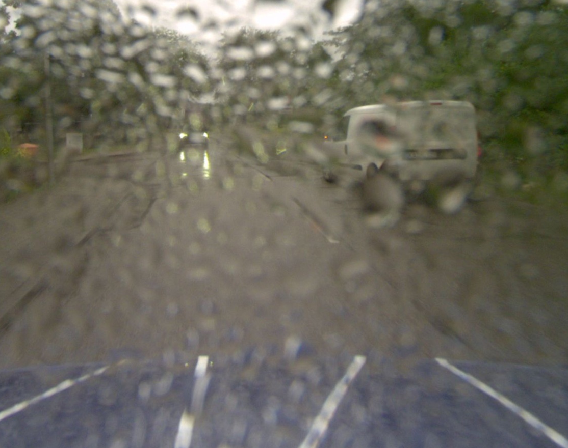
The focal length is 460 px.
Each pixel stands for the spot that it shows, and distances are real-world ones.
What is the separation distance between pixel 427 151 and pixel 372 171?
1.17 m

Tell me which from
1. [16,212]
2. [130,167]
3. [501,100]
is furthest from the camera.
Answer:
[130,167]

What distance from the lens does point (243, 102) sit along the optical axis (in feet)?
186

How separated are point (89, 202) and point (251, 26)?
5500 cm

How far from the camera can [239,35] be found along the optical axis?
5520cm

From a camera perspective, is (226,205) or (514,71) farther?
(514,71)

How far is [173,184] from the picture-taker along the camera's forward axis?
38.9ft

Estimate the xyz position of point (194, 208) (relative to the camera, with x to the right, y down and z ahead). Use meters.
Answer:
(-1.75, -0.28, 8.86)

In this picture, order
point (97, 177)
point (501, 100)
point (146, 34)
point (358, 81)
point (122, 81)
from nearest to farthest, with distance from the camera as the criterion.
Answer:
point (501, 100), point (97, 177), point (358, 81), point (122, 81), point (146, 34)

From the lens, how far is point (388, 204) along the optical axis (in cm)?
874

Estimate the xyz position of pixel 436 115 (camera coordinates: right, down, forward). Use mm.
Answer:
(2515, -1856, 8206)

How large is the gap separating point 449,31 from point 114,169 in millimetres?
13820

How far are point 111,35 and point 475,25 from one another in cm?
3233

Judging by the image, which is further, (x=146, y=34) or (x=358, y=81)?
(x=146, y=34)

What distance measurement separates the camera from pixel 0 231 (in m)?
6.32

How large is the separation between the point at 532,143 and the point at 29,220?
9.32m

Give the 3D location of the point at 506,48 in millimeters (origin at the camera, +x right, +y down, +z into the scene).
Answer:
(5266, -4266, 11646)

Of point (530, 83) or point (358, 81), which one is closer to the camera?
point (530, 83)

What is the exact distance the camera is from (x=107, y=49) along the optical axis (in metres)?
37.7

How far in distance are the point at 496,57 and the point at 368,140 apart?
222 inches

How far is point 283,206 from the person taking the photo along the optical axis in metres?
8.62

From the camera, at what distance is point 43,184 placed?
9581 millimetres

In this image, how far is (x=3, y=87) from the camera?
2285 centimetres
